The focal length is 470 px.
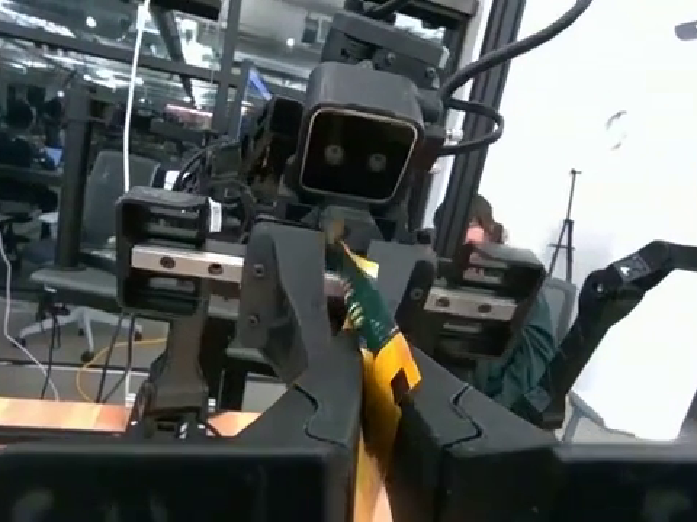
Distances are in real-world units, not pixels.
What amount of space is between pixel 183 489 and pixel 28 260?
9.549ft

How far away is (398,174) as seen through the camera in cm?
21.3

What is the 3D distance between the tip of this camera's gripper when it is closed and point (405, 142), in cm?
11.6

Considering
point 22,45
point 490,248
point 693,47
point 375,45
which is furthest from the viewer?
point 22,45

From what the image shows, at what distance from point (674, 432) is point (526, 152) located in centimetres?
182.5

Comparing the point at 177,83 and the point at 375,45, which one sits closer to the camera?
the point at 375,45

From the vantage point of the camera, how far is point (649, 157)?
271.8 cm

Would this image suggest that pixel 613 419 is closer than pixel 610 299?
No

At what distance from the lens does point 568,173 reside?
3.119m

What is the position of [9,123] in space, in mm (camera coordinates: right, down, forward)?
(-2157, -873, 2867)

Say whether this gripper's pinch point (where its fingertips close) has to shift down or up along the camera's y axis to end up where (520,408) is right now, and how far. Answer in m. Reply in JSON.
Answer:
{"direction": "down", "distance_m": 0.231}

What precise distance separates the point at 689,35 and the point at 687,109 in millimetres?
376

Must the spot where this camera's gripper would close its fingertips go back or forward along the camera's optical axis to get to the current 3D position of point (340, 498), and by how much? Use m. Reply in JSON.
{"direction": "back", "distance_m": 0.073}

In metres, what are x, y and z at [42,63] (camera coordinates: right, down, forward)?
(-1.912, -1.240, 2.831)

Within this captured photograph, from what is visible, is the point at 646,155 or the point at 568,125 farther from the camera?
the point at 568,125

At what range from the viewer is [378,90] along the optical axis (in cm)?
20.1

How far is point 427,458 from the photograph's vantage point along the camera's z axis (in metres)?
0.068

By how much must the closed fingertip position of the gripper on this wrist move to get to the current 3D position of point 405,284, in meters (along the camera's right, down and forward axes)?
(0.018, -0.010, 0.080)

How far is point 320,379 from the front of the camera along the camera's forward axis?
0.251 ft

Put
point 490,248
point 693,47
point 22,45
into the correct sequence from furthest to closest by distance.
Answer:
point 22,45 → point 693,47 → point 490,248

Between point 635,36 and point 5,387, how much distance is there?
12.214ft

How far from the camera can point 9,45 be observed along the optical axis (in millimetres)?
2782

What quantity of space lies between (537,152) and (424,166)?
3.186 m

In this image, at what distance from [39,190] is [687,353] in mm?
3901

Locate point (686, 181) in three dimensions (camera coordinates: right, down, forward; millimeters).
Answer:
(1772, -416, 2545)

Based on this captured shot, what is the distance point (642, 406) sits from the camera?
8.612 ft

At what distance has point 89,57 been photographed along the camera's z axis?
113.26 inches
